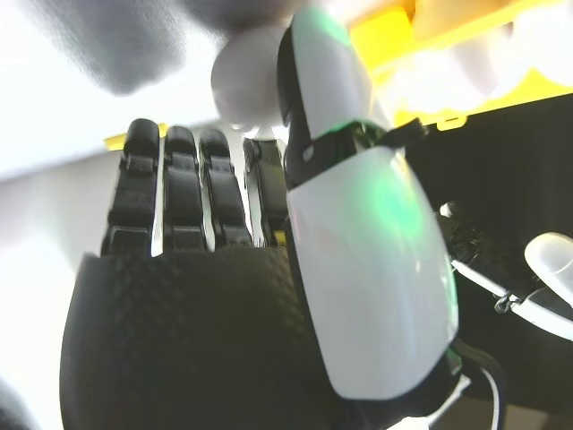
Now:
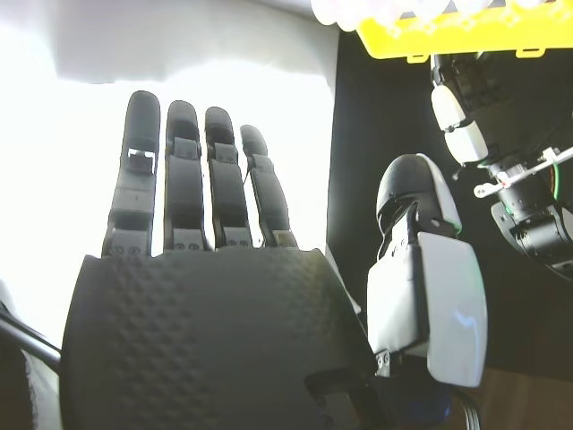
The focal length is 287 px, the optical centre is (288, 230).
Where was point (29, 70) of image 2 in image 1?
[54, 277]
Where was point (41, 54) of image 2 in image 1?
[60, 259]
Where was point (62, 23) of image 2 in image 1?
[70, 226]
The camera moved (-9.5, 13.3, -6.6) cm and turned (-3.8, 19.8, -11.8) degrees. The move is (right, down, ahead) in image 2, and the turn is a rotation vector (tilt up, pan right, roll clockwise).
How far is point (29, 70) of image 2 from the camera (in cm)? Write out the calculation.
In image 1: (54, 277)
Lens distortion: too large to triangulate
Depth ~ 26.8 cm
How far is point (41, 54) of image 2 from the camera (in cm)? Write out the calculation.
In image 1: (60, 259)
Lens distortion: too large to triangulate
Depth ~ 27.1 cm
